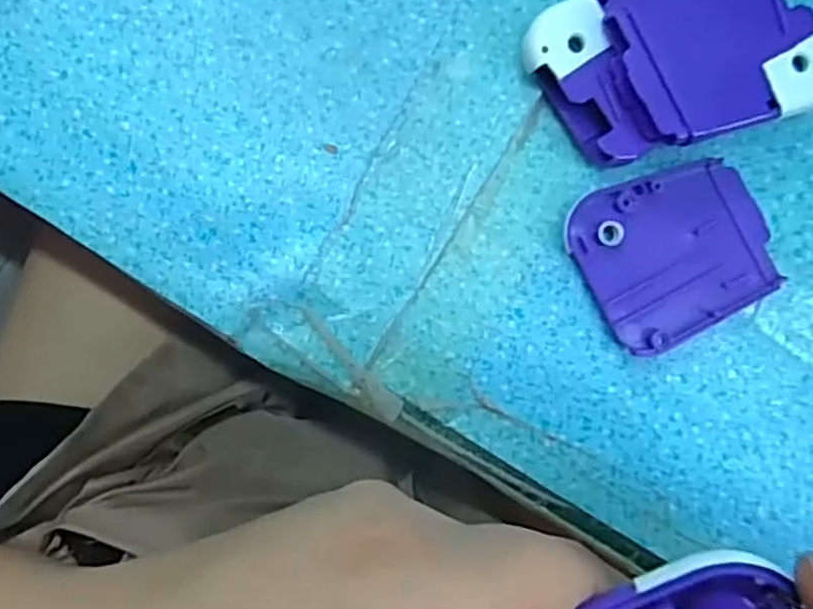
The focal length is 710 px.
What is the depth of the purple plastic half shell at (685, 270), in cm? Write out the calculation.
Opposite edges: (588, 292), (756, 203)
Actual size ≈ 6.0 cm
Apparent size = √((756 − 588)² + (292 − 203)²) = 190 px
Distance = focal length × actual size ÷ apparent size = 710 × 6.0 ÷ 190 = 22.4 cm
